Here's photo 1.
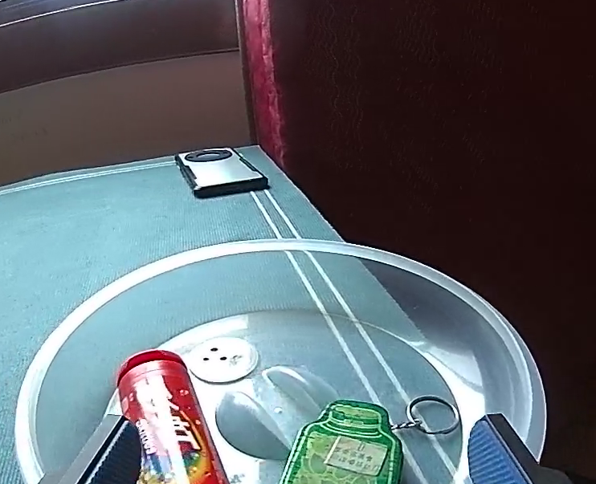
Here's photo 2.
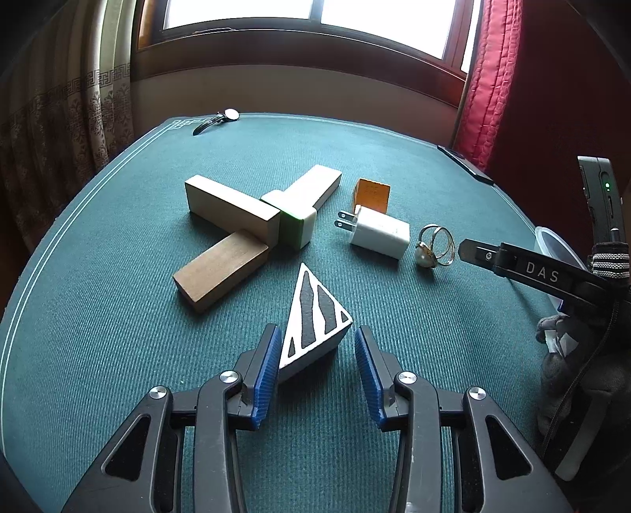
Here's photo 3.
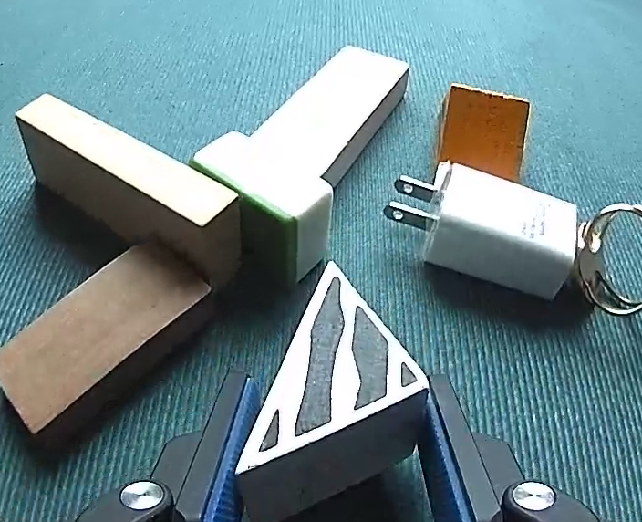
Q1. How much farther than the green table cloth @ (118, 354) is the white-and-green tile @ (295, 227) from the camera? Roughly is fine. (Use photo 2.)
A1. Something like 60 mm.

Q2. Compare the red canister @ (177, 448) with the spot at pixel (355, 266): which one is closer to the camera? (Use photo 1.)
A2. The red canister @ (177, 448), I think.

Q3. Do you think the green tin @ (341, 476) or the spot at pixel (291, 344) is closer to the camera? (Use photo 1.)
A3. The green tin @ (341, 476) is in front.

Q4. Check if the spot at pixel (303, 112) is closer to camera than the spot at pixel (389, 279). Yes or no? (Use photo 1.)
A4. no

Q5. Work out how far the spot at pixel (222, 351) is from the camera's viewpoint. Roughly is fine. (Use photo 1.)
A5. 260 mm.

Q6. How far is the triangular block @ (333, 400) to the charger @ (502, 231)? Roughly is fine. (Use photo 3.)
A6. Close to 78 mm.

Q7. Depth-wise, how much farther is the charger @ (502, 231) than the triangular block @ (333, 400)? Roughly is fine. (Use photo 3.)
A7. About 49 mm.

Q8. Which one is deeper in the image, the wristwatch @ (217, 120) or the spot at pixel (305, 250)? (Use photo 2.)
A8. That's the wristwatch @ (217, 120).

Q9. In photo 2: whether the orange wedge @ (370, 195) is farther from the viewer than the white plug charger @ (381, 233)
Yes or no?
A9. yes

